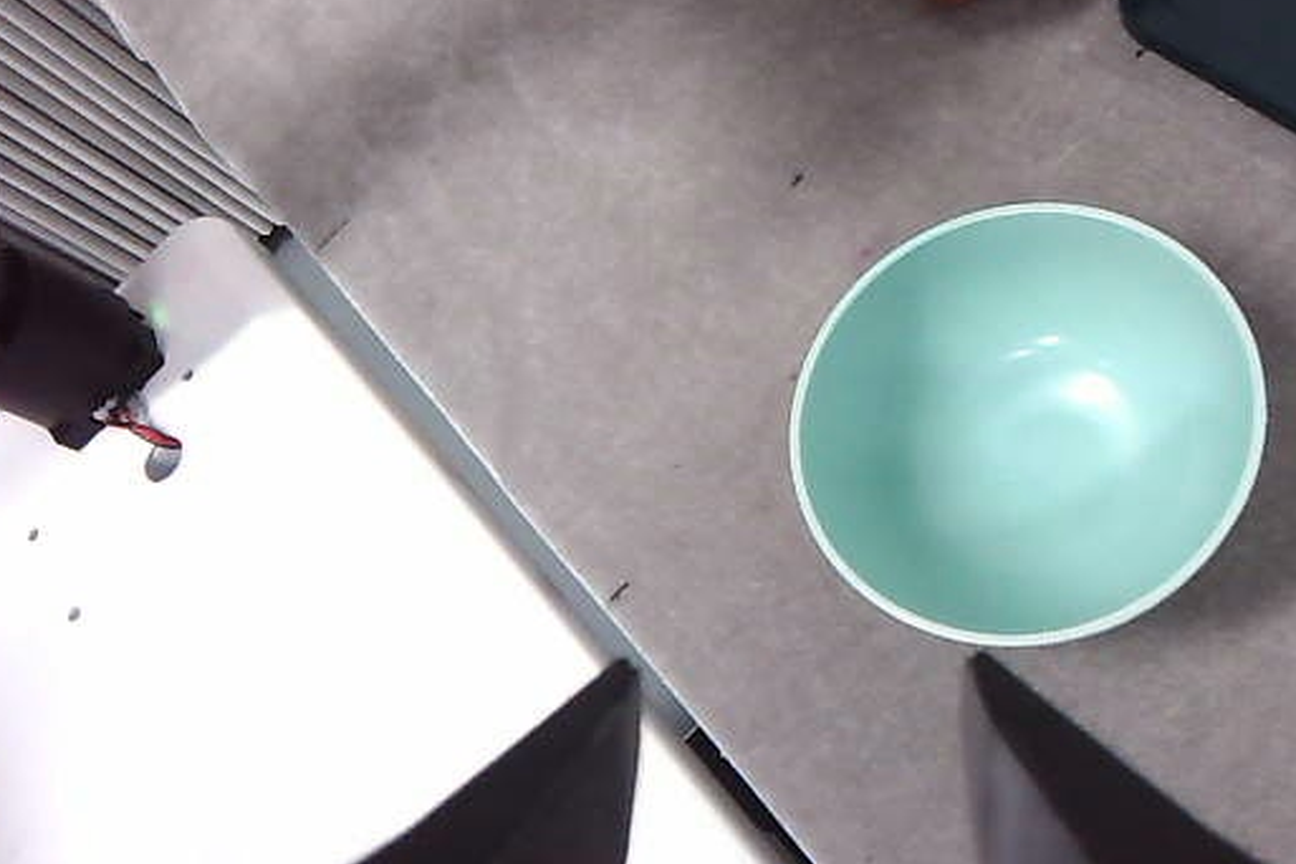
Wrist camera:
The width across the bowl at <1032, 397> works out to 0.13 metres.
